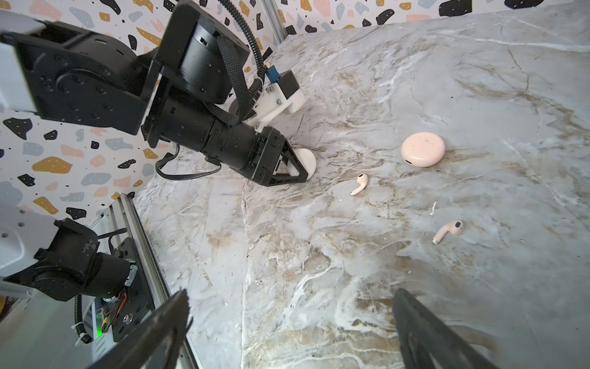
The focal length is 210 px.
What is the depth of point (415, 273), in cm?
21.7
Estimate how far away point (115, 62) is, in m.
0.176
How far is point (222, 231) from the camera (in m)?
0.363
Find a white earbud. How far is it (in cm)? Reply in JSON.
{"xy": [453, 227], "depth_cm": 21.4}
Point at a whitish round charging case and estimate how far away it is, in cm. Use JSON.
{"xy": [422, 146], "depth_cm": 26.8}
